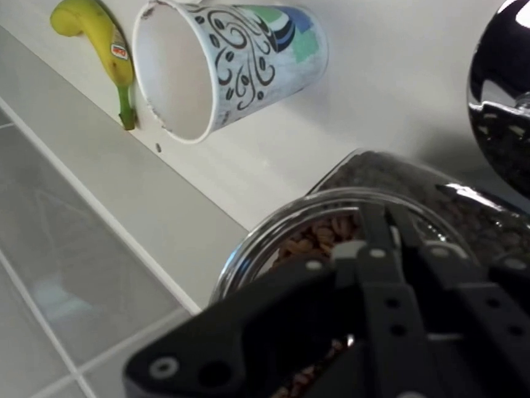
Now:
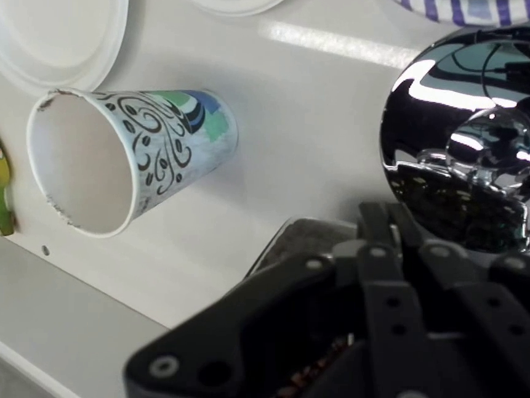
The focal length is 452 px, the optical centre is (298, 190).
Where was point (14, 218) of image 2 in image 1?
[135, 115]
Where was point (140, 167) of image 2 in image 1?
[220, 81]
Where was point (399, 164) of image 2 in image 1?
[486, 104]
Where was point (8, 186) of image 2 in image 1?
[131, 86]
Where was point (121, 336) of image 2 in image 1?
[211, 233]
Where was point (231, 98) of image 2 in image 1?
[325, 18]
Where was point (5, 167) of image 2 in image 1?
[129, 68]
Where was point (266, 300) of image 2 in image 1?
on the gripper
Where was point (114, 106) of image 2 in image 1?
[203, 20]
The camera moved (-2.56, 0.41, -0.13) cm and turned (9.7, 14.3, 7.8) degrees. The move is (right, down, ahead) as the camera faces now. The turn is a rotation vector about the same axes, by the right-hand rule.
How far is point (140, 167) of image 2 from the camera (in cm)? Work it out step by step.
In image 1: (220, 81)
Lens distortion: small
Without the rotation = (220, 81) rotated by (-9.7, -14.3, -7.8) degrees = (90, 174)
Parallax in x = 90 - 140 = -50 px
Pixels from centre = 90 - 298 = -208 px
Depth = (focal length * move right - pixels from centre * move ahead) / parallax = (452 * (-2.56) - (-208) * (-0.13)) / (-50) = (-1157.12 - 27.04) / (-50) = -1184.16 / (-50) = 23.7 cm
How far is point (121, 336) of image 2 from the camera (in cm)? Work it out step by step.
In image 1: (211, 233)
Lens distortion: small
Without the rotation = (211, 233) rotated by (-9.7, -14.3, -7.8) degrees = (93, 341)
Parallax in x = 93 - 121 = -28 px
Pixels from centre = 93 - 298 = -205 px
Depth = (focal length * move right - pixels from centre * move ahead) / parallax = (452 * (-2.56) - (-205) * (-0.13)) / (-28) = (-1157.12 - 26.65) / (-28) = -1183.77 / (-28) = 42.3 cm
